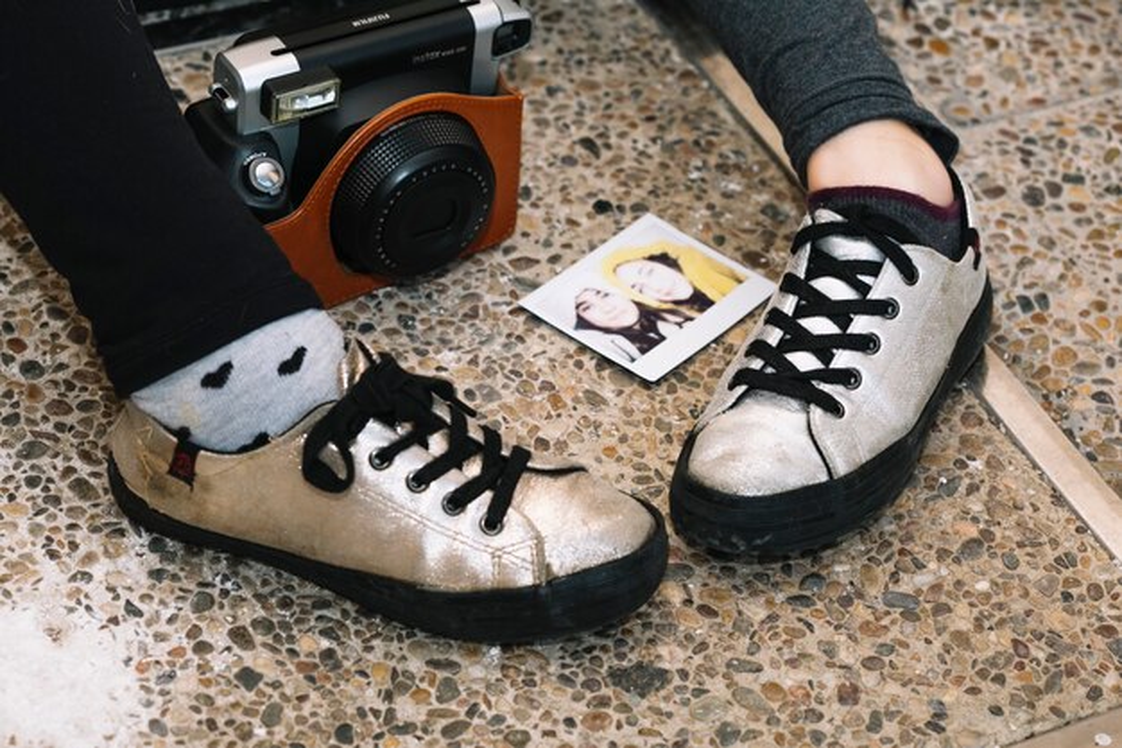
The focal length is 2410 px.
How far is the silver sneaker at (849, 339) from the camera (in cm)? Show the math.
Edge pixels: (953, 171), (754, 555)
True size across the view ≈ 20.6 cm
Size in pixels = √((953 − 754)² + (555 − 171)²) = 433 px
Distance = focal length × true size / size in pixels = 2410 × 20.6 / 433 = 114.7 cm
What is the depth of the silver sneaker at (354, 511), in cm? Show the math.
Edge pixels: (126, 405), (648, 602)
True size across the view ≈ 25.1 cm
Size in pixels = √((648 − 126)² + (602 − 405)²) = 558 px
Distance = focal length × true size / size in pixels = 2410 × 25.1 / 558 = 108.4 cm
